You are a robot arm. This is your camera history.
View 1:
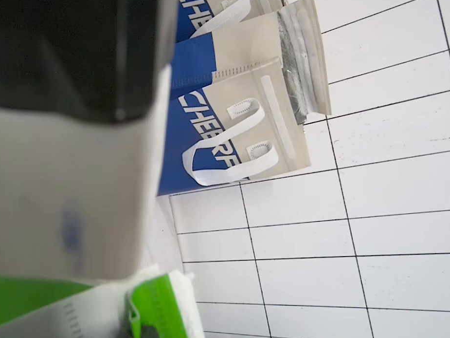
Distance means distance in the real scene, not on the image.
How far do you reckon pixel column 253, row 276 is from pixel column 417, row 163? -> approx. 0.313 m
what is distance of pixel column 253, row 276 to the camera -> approx. 0.664 m
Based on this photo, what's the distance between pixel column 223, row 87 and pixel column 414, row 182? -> approx. 0.361 m
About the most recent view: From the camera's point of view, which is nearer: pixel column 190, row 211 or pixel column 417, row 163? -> pixel column 417, row 163
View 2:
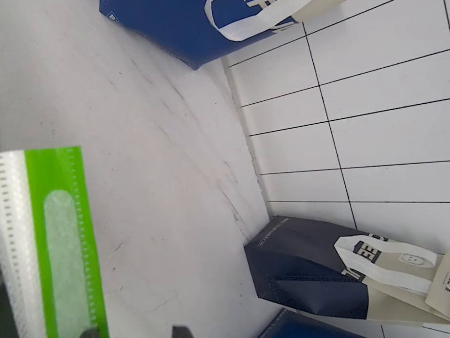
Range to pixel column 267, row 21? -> approx. 0.414 m
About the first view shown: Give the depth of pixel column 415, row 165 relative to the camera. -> approx. 0.587 m
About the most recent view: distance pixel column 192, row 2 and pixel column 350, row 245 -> approx. 0.397 m
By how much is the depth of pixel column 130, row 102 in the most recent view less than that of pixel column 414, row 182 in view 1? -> 0.137 m
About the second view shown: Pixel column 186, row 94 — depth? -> approx. 0.541 m
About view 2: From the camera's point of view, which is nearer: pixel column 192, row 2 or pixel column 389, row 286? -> pixel column 192, row 2
